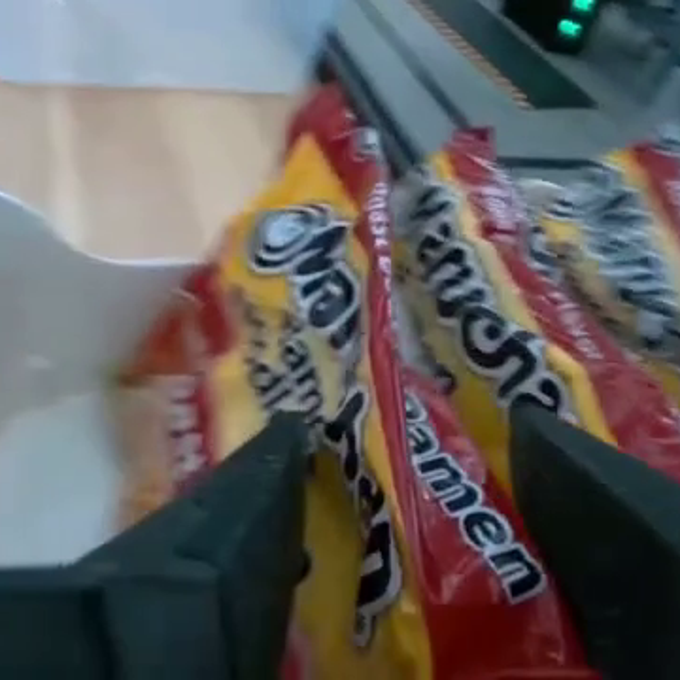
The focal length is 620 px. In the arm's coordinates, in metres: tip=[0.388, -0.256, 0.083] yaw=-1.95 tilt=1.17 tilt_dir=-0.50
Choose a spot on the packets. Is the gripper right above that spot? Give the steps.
Packets: at (459, 359)
Spot straight below the gripper: (403, 444)
Gap right in the picture ~ 0.009 m
Gap up in the picture ~ 0.017 m
Picture right, in the arm's axes = (cos(yaw), sin(yaw)) = (cos(-1.95), sin(-1.95)) = (-0.370, -0.929)
Picture up, in the arm's axes = (-sin(yaw), cos(yaw)) = (0.929, -0.370)
Move = gap right * picture right + gap up * picture up = 0.009 * (-0.370, -0.929) + 0.017 * (0.929, -0.370) = (0.012, -0.015) m
New position = tip + move = (0.388, -0.256) + (0.012, -0.015) = (0.400, -0.271) m
Distance to move = sqrt(0.012**2 + (-0.015)**2) = 0.019 m
Lined up (within 0.02 m)? 0.019 < 0.02, so yes
